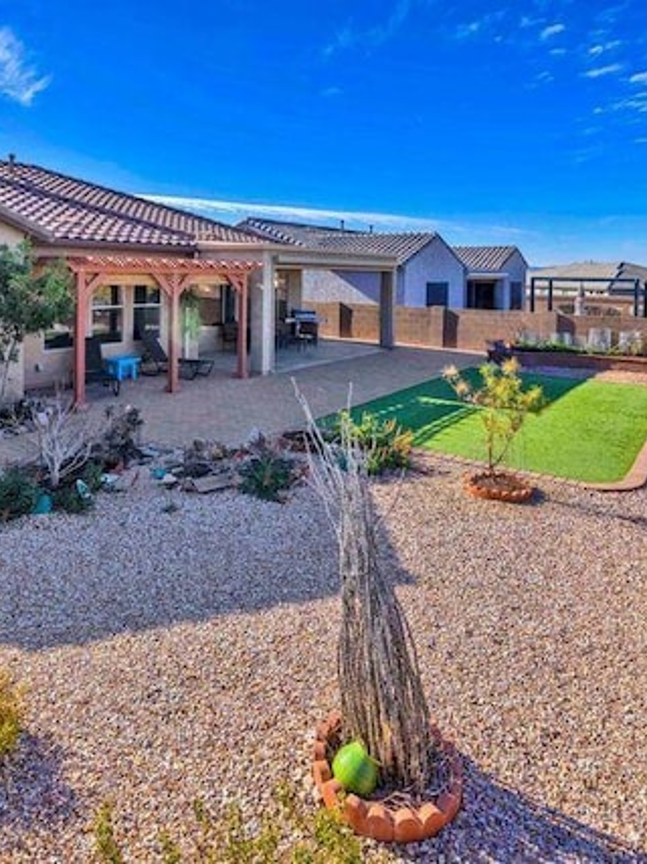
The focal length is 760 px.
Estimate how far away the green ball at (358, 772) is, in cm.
462.5
